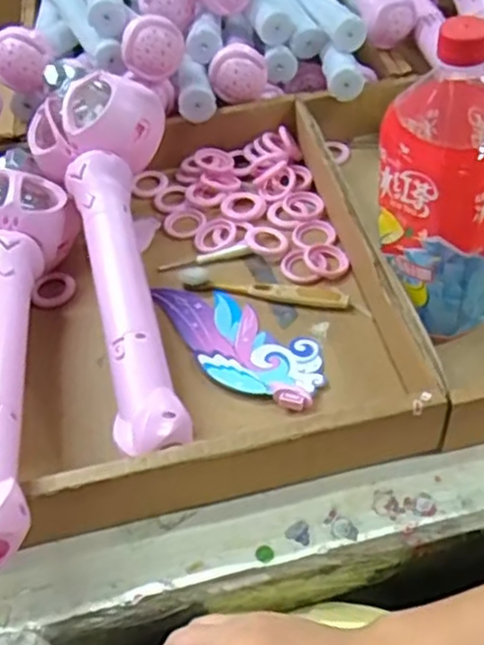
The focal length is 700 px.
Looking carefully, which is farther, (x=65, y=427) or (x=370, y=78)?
(x=370, y=78)

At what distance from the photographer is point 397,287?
47.8 centimetres

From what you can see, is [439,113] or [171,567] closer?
[171,567]

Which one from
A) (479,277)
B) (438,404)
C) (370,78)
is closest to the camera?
(438,404)

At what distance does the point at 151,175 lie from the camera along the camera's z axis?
672mm

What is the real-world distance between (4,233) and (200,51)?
266 mm

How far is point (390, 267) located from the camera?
503 millimetres

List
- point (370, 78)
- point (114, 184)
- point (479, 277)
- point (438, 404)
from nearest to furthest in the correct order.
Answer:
point (438, 404) → point (479, 277) → point (114, 184) → point (370, 78)

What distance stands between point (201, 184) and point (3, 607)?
0.39m

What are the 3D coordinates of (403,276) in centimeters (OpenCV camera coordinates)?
(11.6, -3.4, 49.7)

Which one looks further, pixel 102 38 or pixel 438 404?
pixel 102 38

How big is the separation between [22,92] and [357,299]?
355mm

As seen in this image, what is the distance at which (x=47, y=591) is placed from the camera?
1.376ft

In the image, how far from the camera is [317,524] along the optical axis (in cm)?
43.1

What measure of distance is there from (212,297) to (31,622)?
0.26 meters

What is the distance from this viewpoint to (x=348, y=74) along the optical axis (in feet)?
2.09

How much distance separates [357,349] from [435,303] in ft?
0.23

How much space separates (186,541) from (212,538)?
0.02 metres

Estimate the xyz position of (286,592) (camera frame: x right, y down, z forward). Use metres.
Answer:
(0.026, 0.159, 0.416)

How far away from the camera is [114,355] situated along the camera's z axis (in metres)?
0.47

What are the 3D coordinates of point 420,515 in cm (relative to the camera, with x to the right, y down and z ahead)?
(11.0, 11.9, 42.8)

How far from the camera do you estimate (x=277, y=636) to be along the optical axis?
356 mm

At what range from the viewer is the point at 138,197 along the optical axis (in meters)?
0.65
